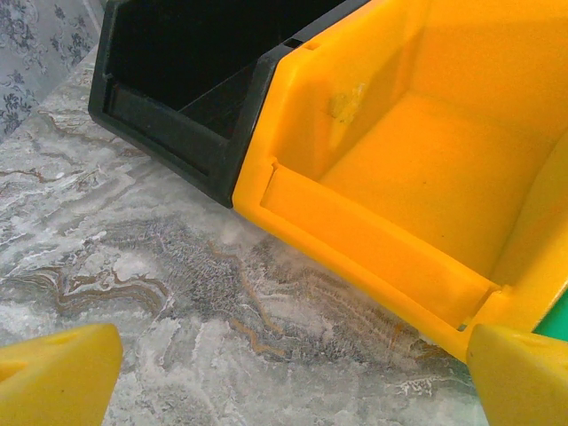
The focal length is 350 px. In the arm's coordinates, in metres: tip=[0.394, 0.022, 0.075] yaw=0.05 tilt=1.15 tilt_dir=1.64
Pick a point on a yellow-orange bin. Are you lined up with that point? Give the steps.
Yellow-orange bin: at (417, 169)
Spot straight below the gripper: (298, 396)
Error right in the image ≈ 0.071 m
Error up in the image ≈ 0.120 m
Image right, in the arm's axes = (cos(yaw), sin(yaw)) = (cos(0.05), sin(0.05)) = (0.999, 0.050)
Image up, in the arm's axes = (-sin(yaw), cos(yaw)) = (-0.050, 0.999)
Move = error right × image right + error up × image up = 0.071 × (0.999, 0.050) + 0.120 × (-0.050, 0.999) = (0.065, 0.123) m
New position = tip + move = (0.394, 0.022) + (0.065, 0.123) = (0.459, 0.145) m
Distance to move = √(0.065² + 0.123²) = 0.139 m
Lined up (within 0.02 m)? 0.139 ≥ 0.02, so no
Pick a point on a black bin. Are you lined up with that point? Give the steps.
Black bin: at (178, 80)
Spot straight below the gripper: (298, 396)
Error right in the image ≈ -0.080 m
Error up in the image ≈ 0.189 m
Image right, in the arm's axes = (cos(yaw), sin(yaw)) = (cos(0.05), sin(0.05)) = (0.999, 0.050)
Image up, in the arm's axes = (-sin(yaw), cos(yaw)) = (-0.050, 0.999)
Move = error right × image right + error up × image up = -0.080 × (0.999, 0.050) + 0.189 × (-0.050, 0.999) = (-0.089, 0.185) m
New position = tip + move = (0.394, 0.022) + (-0.089, 0.185) = (0.305, 0.207) m
Distance to move = √((-0.089)² + 0.185²) = 0.205 m
Lined up (within 0.02 m)? 0.205 ≥ 0.02, so no
